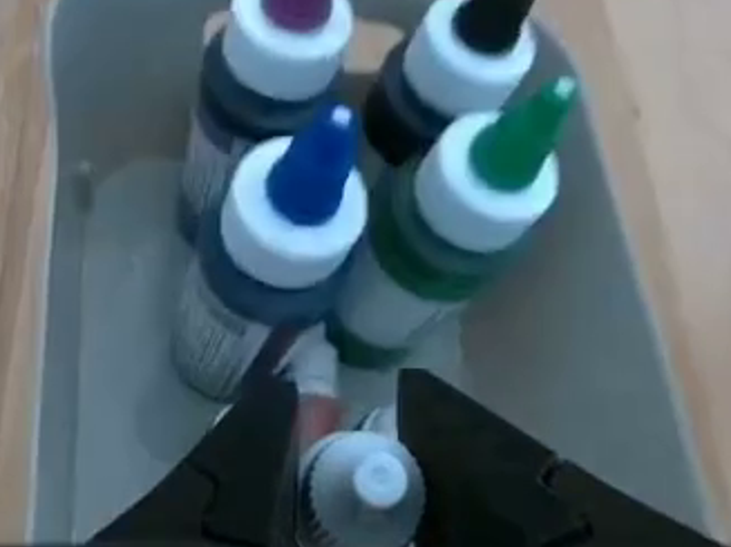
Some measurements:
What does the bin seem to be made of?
Grey plastic
Q: distance between the small white-capped food coloring bottle at <354, 498> and the surface at <506, 516>?
about 2.2 cm
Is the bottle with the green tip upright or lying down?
The bottle with the green tip is upright.
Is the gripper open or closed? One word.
Open
